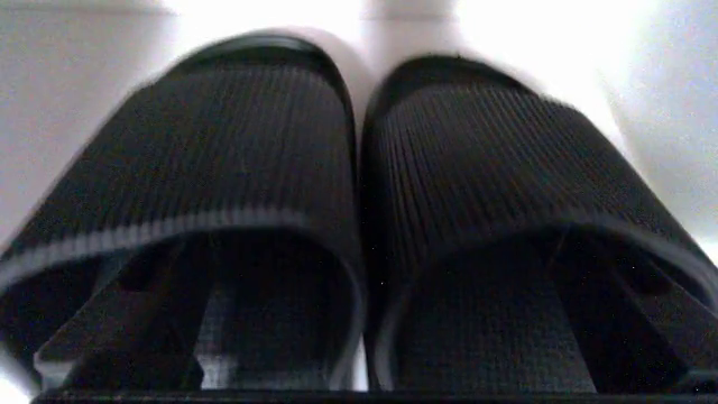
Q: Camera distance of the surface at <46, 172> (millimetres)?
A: About 167 millimetres
